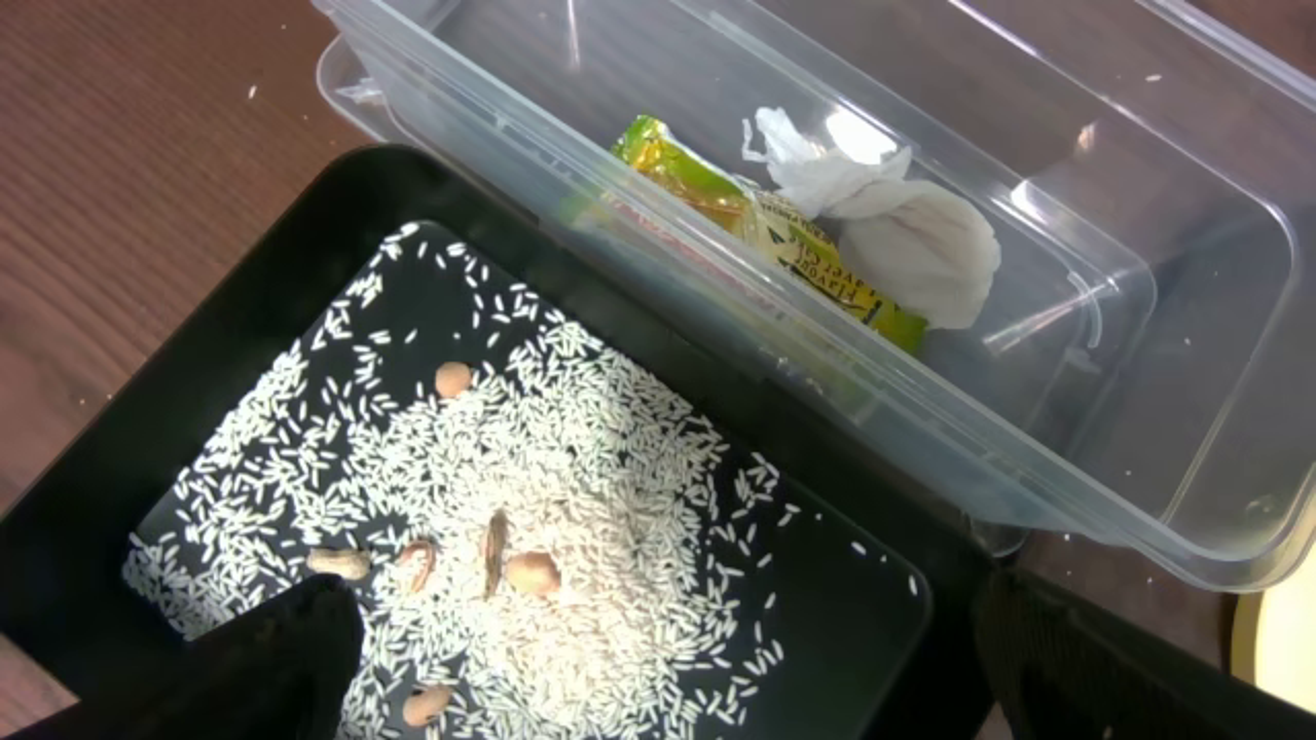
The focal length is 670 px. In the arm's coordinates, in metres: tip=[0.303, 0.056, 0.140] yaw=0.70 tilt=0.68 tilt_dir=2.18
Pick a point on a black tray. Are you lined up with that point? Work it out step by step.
Black tray: at (85, 625)
Where the gripper would land if lowered straight down: (627, 556)
Gap right in the image ≈ -0.172 m
Gap up in the image ≈ -0.023 m
Image right, in the arm's axes = (cos(yaw), sin(yaw)) = (cos(0.70), sin(0.70)) = (0.765, 0.644)
Image up, in the arm's axes = (-sin(yaw), cos(yaw)) = (-0.644, 0.765)
Move = gap right * image right + gap up * image up = -0.172 * (0.765, 0.644) + (-0.023) * (-0.644, 0.765) = (-0.117, -0.128) m
Goal = tip + move = (0.303, 0.056) + (-0.117, -0.128) = (0.186, -0.072) m
Distance to move = sqrt((-0.117)^2 + (-0.128)^2) = 0.173 m
Lined up (within 0.02 m)? 0.173 >= 0.02, so no
